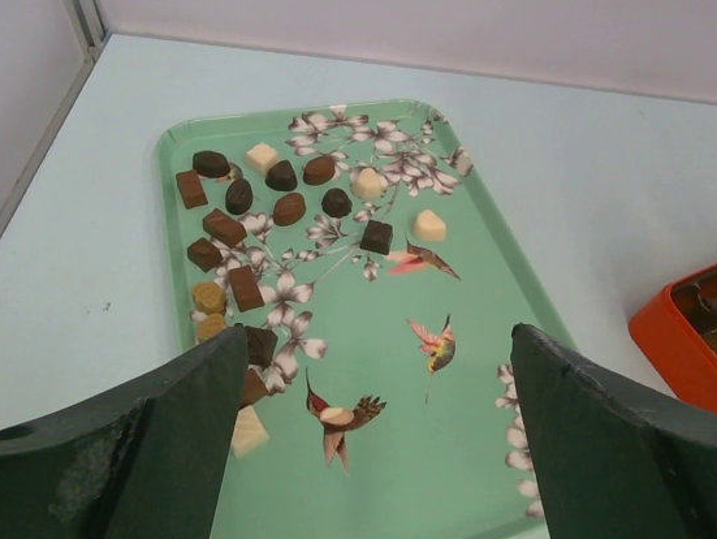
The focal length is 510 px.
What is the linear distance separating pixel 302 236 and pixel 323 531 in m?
0.245

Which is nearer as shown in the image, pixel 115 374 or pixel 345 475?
pixel 345 475

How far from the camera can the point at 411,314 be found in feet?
1.413

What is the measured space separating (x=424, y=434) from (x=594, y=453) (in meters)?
0.298

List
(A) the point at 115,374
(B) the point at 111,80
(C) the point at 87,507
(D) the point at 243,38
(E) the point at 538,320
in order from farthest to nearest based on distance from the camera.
(D) the point at 243,38 → (B) the point at 111,80 → (E) the point at 538,320 → (A) the point at 115,374 → (C) the point at 87,507

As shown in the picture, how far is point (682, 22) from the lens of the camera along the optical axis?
59.8 cm

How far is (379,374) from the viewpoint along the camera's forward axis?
0.397 meters

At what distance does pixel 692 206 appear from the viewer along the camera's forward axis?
0.552 m

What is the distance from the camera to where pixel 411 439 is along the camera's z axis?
370 mm

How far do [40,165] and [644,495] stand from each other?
1.828ft

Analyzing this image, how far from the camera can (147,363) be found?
15.25 inches

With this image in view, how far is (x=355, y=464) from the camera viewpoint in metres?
0.356

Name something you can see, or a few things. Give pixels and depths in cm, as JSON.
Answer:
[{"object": "chocolate", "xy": [289, 210], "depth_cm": 47.2}, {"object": "green flowered tray", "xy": [484, 392], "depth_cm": 39.5}]

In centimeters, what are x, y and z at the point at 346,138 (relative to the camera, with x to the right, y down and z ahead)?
(-1.2, -14.1, 55.1)

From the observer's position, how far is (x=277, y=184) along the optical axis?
493 mm

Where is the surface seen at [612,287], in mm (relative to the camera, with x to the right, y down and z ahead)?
(243, 17, 473)

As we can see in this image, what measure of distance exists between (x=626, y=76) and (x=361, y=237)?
18.22 inches

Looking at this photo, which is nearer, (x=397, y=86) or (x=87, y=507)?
(x=87, y=507)
